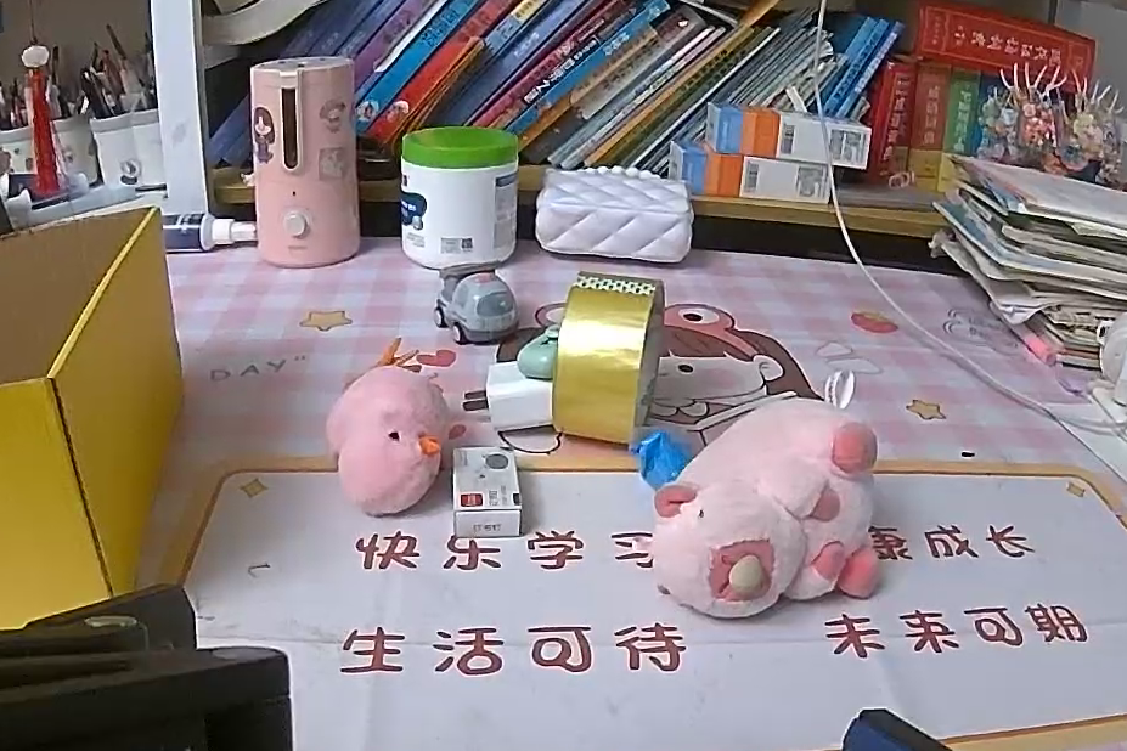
the green-lidded white jar is the destination; in depth from the camera, the pink plush toy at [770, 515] goes farther
direction to move the pink plush toy to reach the green-lidded white jar, left or right: left
For the green-lidded white jar versus the pink plush toy in the camera frame, the vertical direction is up.
the depth move for the white quilted pouch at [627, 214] to reach the pink plush toy, relative to the camera, is closer
